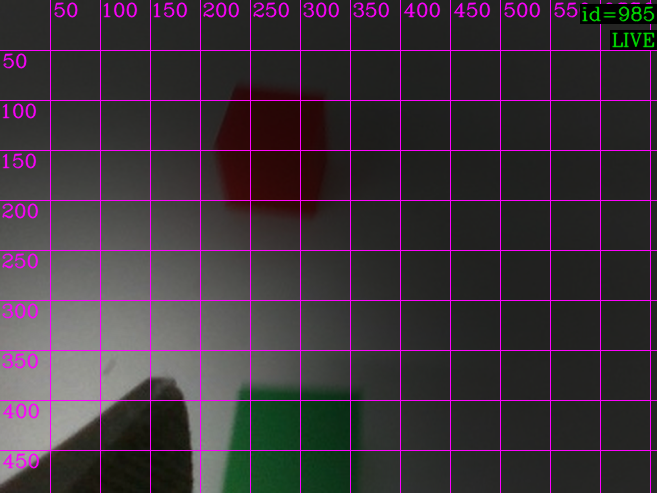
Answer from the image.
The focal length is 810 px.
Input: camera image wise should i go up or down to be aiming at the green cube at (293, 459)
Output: down
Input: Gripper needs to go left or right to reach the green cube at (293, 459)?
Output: left
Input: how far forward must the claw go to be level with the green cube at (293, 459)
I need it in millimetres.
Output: 150 mm
